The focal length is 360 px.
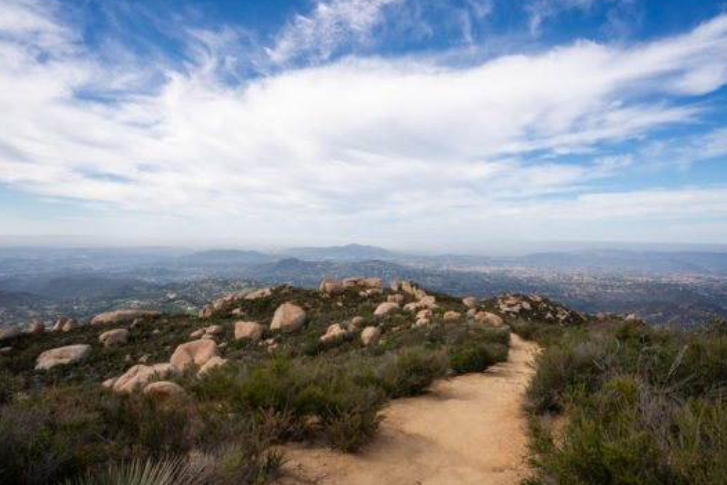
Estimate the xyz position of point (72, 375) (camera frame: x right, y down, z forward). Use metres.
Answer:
(-12.50, 5.78, 14.50)

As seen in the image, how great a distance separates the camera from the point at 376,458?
189 inches

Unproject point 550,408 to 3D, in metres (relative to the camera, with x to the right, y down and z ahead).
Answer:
(3.15, 2.87, 6.35)

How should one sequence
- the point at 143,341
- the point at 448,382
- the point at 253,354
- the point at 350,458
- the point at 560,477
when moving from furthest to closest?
the point at 143,341
the point at 253,354
the point at 448,382
the point at 350,458
the point at 560,477

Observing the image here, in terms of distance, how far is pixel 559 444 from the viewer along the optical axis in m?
4.99

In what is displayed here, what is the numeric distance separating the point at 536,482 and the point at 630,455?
1.11m

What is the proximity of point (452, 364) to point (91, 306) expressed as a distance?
283 feet

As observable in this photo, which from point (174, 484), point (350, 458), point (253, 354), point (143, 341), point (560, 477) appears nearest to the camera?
point (174, 484)

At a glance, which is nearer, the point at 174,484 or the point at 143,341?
the point at 174,484

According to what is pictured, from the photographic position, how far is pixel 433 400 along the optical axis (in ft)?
25.3

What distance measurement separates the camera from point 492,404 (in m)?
7.39

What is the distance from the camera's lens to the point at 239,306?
25.1 meters

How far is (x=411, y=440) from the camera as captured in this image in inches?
218

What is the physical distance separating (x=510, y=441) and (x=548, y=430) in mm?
958

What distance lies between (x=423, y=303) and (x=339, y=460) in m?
18.4

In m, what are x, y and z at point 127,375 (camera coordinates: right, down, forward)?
(-8.49, 4.85, 12.29)

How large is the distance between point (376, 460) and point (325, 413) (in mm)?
958

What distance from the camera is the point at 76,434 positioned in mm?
3167

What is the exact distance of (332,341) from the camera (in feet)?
50.6

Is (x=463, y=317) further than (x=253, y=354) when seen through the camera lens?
Yes

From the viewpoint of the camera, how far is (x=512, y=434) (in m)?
5.82

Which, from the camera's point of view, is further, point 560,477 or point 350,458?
point 350,458

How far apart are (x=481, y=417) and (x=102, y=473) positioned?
5.83m
